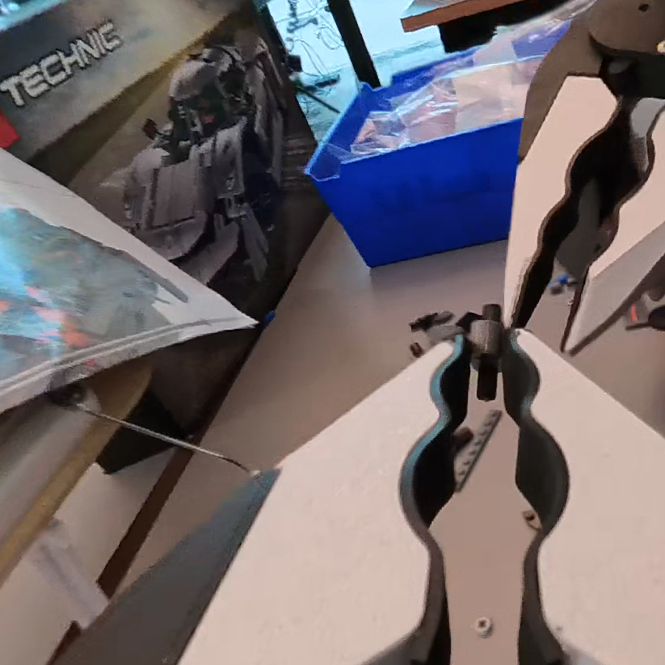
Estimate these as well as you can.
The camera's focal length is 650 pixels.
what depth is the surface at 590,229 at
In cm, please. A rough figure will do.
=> about 25 centimetres
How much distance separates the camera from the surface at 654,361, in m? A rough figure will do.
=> about 0.37 metres
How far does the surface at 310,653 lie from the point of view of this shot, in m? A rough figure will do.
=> about 0.07 metres
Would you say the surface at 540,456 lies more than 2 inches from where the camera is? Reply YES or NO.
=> YES
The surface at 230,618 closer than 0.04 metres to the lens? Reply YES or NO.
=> NO
